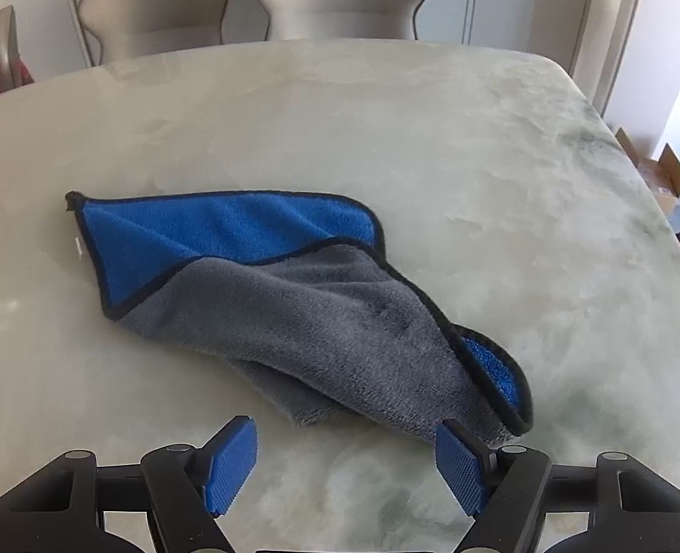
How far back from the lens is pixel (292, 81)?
553 mm
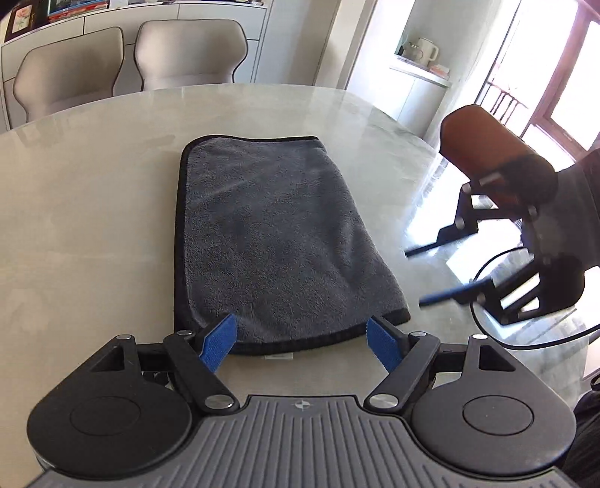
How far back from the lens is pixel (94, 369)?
65 mm
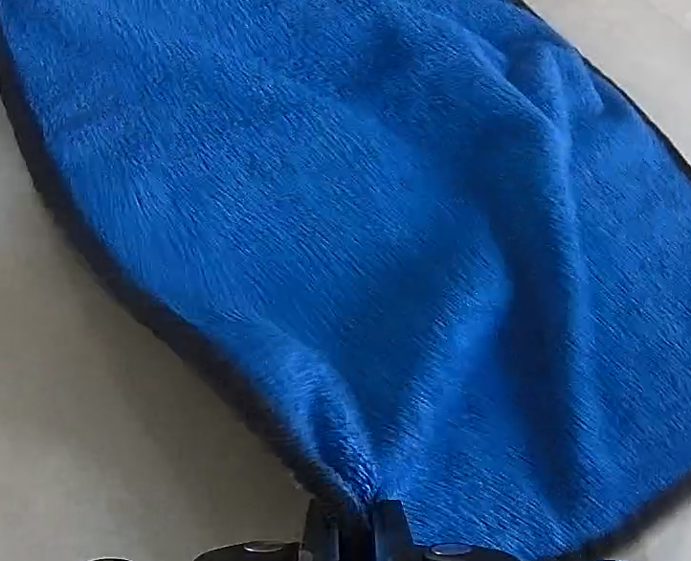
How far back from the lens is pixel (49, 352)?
238 mm
